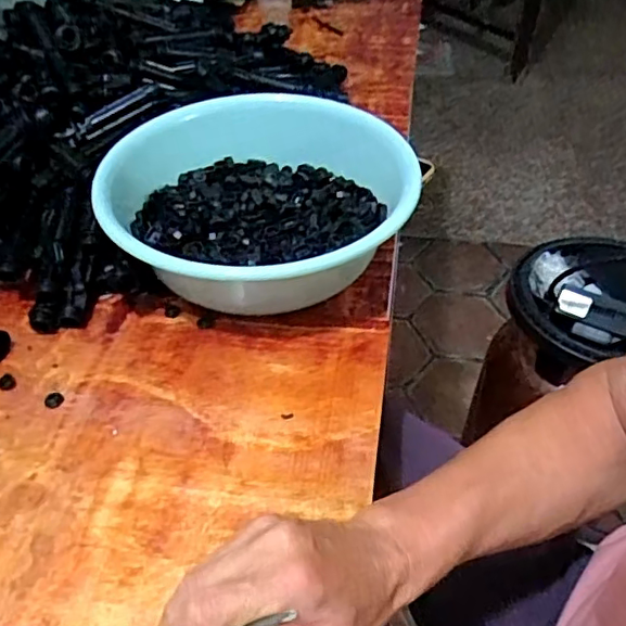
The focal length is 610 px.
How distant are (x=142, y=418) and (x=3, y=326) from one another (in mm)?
182

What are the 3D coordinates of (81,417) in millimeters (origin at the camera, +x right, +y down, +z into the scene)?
(-189, 86, 492)

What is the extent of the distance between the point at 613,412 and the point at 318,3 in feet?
3.092

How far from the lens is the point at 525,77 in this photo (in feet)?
7.776

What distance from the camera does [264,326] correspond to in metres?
0.566

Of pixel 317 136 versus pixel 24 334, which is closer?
pixel 24 334

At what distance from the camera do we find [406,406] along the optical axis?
1.281 meters

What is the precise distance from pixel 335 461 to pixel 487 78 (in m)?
2.172

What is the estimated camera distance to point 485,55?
7.782 ft

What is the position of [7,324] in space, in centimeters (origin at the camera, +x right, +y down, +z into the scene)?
(-28.6, 1.2, 56.5)

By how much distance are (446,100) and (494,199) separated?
0.508 metres

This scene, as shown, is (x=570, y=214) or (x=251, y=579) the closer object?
(x=251, y=579)

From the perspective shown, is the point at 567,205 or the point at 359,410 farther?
the point at 567,205

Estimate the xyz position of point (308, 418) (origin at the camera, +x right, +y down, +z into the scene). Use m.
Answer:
(-0.004, 0.086, 0.493)

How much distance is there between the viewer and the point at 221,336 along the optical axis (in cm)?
55.8

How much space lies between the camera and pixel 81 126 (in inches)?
26.17

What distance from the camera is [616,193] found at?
186.6cm

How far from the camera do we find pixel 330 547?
30.0 cm

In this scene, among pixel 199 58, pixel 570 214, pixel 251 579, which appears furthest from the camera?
pixel 570 214

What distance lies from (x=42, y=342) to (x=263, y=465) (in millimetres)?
246

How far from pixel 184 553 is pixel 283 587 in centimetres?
16.7

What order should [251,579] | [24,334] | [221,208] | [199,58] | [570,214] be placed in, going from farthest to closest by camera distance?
[570,214] → [199,58] → [221,208] → [24,334] → [251,579]

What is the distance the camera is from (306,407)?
1.647ft
